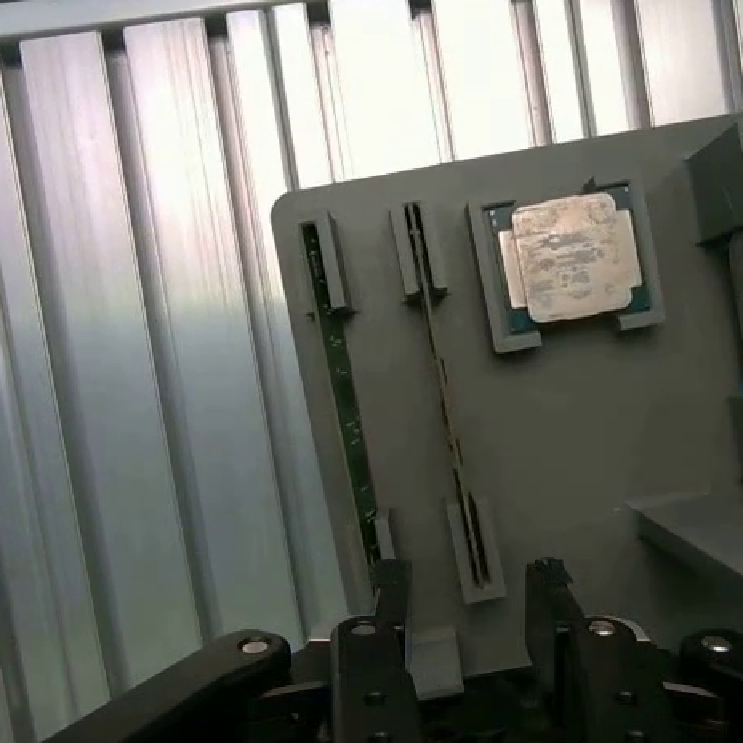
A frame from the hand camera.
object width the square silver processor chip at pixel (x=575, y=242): 43 mm
